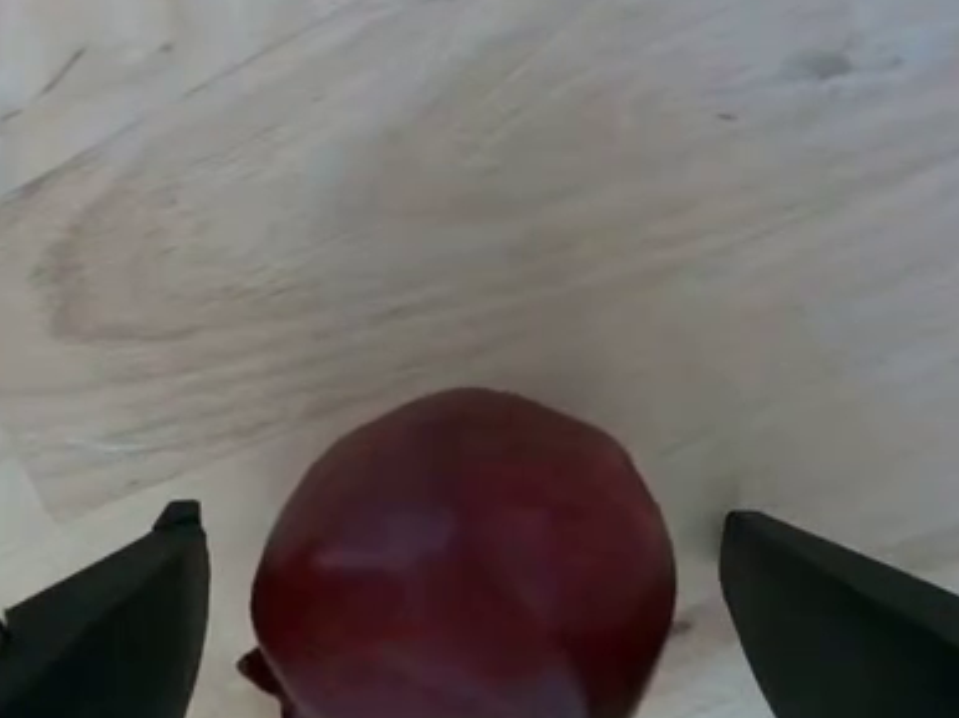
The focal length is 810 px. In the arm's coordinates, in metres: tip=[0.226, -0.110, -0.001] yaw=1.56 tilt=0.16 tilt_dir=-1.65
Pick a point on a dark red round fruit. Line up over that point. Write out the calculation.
Dark red round fruit: at (463, 602)
Where the gripper would land: (463, 540)
Offset right in the image ≈ 0.002 m
Offset up in the image ≈ 0.012 m, ignoring height (the point only appears below the landing spot because of the viewpoint)
Image right, in the arm's axes = (cos(yaw), sin(yaw)) = (cos(1.56), sin(1.56)) = (0.011, 1.000)
Image up, in the arm's axes = (-sin(yaw), cos(yaw)) = (-1.000, 0.011)
Move = offset right * image right + offset up * image up = 0.002 * (0.011, 1.000) + 0.012 * (-1.000, 0.011) = (-0.012, 0.002) m
Target = tip + move = (0.226, -0.110) + (-0.012, 0.002) = (0.214, -0.108) m
Length of the move = sqrt((-0.012)^2 + 0.002^2) = 0.012 m
Lined up before the move (within 0.02 m)? 0.012 < 0.02, so yes
